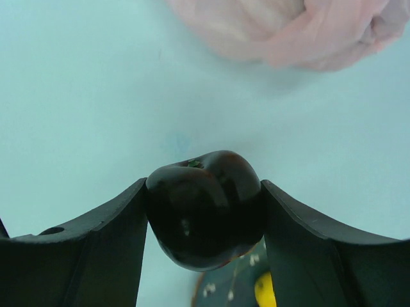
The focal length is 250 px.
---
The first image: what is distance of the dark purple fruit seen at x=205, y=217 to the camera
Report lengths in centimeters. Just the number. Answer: 11.0
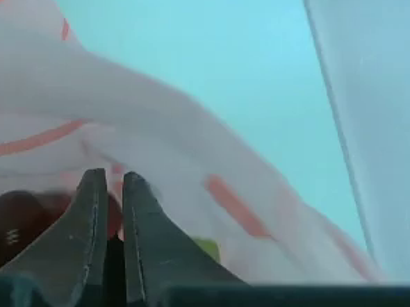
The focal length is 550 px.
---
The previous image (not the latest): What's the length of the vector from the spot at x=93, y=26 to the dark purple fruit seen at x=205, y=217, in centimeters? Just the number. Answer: 32.4
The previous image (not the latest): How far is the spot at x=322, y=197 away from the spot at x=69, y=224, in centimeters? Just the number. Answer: 36.3
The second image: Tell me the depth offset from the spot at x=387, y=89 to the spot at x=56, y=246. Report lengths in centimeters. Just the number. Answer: -44.7
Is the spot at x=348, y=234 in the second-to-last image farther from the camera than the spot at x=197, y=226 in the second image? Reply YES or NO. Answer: NO
